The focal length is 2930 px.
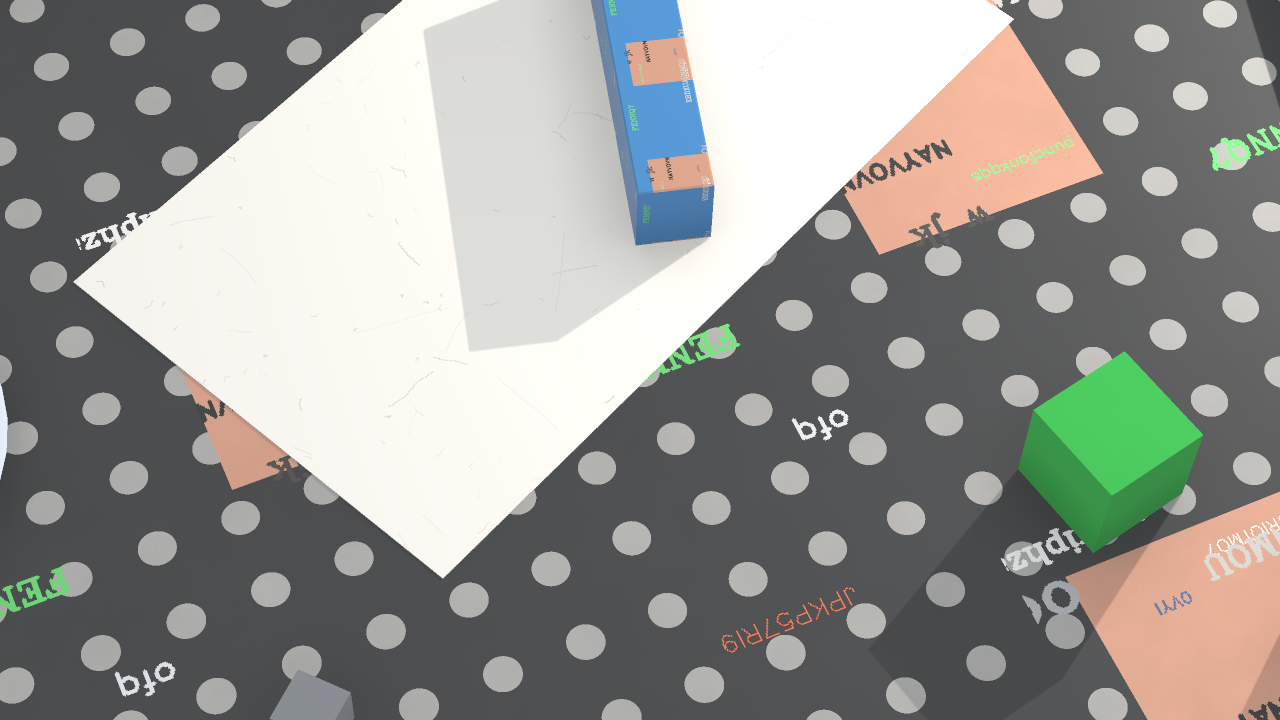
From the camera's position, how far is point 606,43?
1.489m

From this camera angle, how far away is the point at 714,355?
143.3 cm

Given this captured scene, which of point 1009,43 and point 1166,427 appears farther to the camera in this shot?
point 1009,43

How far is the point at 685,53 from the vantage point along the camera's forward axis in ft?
4.828

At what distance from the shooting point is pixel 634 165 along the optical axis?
1.435 metres

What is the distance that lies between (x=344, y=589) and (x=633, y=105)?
0.284 metres

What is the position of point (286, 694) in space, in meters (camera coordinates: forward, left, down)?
(1.304, 0.157, 0.149)

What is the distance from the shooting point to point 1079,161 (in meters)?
1.499

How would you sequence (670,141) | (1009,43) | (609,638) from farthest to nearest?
(1009,43), (670,141), (609,638)

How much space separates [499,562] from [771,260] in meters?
0.216

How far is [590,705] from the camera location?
1334 millimetres

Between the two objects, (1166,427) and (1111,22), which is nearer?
(1166,427)

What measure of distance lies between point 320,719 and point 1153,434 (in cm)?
40.1

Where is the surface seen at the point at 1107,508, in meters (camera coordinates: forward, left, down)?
(1.343, -0.214, 0.068)

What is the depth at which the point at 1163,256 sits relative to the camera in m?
1.469

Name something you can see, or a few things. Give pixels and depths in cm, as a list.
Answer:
- cube (1109,451): 134.5 cm

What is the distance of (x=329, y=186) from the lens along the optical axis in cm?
148.1

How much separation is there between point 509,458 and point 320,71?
0.251 metres
